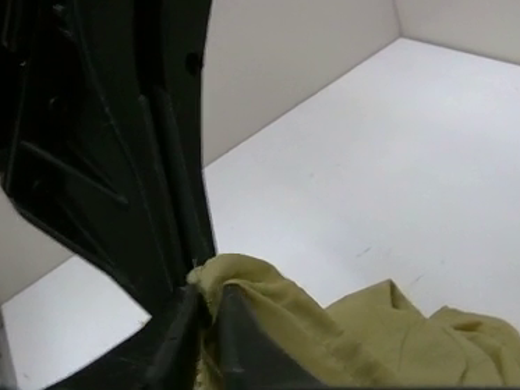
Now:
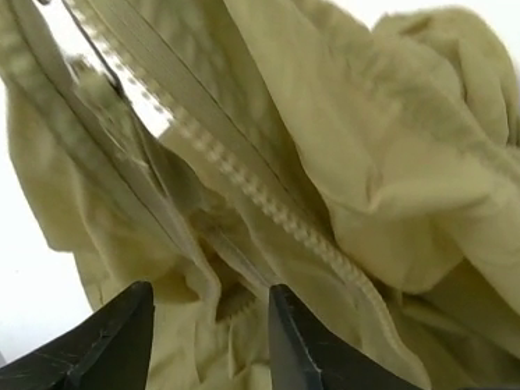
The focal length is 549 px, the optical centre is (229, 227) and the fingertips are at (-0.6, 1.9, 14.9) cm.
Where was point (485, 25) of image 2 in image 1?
out of view
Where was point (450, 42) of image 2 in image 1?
[494, 347]
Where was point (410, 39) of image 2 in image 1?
[461, 335]
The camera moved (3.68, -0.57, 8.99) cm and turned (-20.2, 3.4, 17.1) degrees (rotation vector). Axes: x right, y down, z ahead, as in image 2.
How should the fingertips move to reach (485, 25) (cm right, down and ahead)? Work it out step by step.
Same point in image 1: out of view, so can't triangulate
Estimated depth ≈ 30.6 cm
Right of the camera ≈ 14.4 cm
Down from the camera ≈ -11.4 cm
Offset = (right, down, depth) - fingertips = (14.4, -11.4, 30.6) - (-0.6, 1.9, 14.9) = (15.0, -13.3, 15.7) cm
Is that point where the fingertips would close? no
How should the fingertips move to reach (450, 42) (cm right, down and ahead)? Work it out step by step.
Same point in image 1: (494, 347)
Lens distortion: small, but there's too little parallax to triangulate reliably
Estimated depth ≈ 29.2 cm
Right of the camera ≈ 11.9 cm
Down from the camera ≈ -9.9 cm
Offset = (right, down, depth) - fingertips = (11.9, -9.9, 29.2) - (-0.6, 1.9, 14.9) = (12.5, -11.8, 14.3) cm
Is that point where the fingertips would close? no
